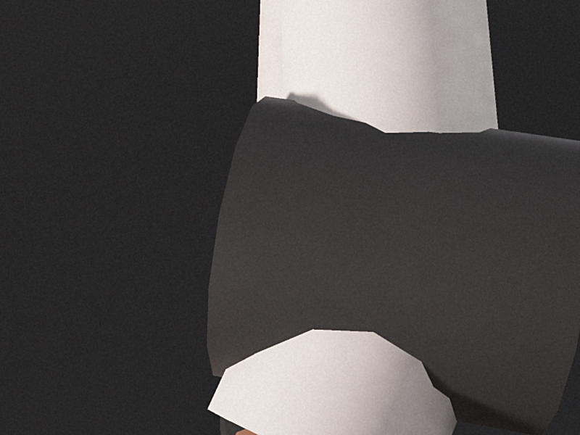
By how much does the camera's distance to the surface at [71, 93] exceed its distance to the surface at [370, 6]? by 33.9 inches
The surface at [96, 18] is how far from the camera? I'd estimate 50.5 inches.
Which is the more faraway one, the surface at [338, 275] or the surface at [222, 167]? The surface at [222, 167] is the farther one.
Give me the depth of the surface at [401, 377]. That's 9.9 inches.
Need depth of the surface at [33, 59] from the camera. The depth is 47.2 inches.
